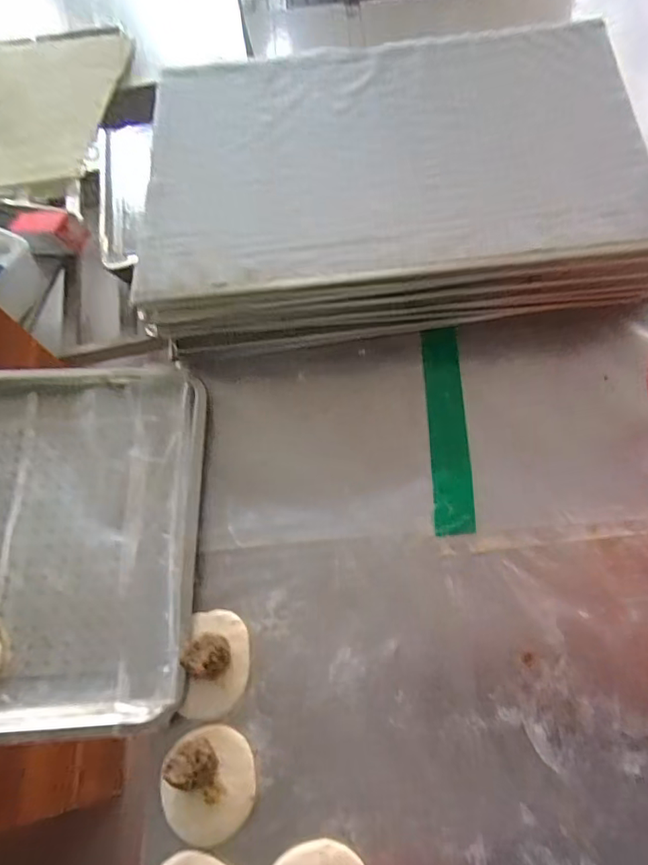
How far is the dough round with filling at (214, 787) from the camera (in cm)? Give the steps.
Edges: (209, 724), (209, 850)
Physical size ≈ 11.1 cm
Size in pixels = 850 - 724 = 126 px
Focal length ≈ 530 px
Depth = focal length * physical size / size in pixels = 530 * 11.1 / 126 = 46.7 cm
